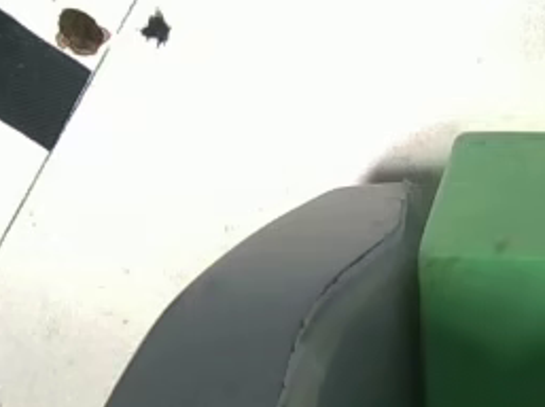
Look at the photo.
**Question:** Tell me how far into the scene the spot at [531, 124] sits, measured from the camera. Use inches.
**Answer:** 5 in.

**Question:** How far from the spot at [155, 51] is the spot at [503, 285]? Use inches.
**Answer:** 3 in.

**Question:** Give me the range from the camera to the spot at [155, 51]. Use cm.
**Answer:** 15 cm.

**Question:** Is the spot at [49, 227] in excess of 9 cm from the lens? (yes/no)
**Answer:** Yes.

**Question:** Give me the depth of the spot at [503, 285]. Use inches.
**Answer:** 4 in.

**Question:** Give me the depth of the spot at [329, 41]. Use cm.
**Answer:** 14 cm.

